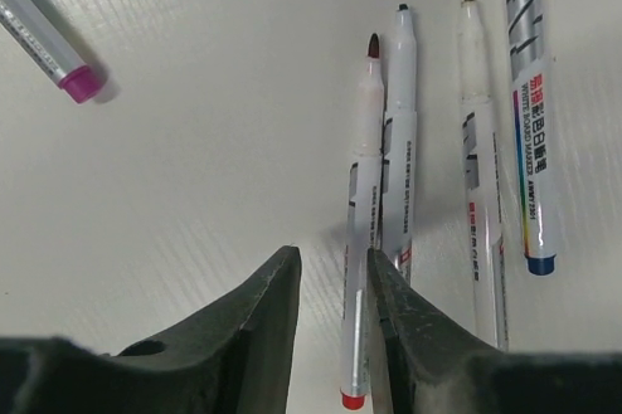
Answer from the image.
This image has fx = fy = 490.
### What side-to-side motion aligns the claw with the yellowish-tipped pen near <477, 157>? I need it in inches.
right by 1.5

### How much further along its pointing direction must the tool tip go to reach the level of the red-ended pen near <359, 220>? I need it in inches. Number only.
0.8

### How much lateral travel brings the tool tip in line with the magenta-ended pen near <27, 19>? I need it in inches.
left by 3.7

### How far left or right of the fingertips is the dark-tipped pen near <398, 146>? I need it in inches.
right by 0.5

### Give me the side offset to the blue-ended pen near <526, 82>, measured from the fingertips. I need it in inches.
right by 2.0

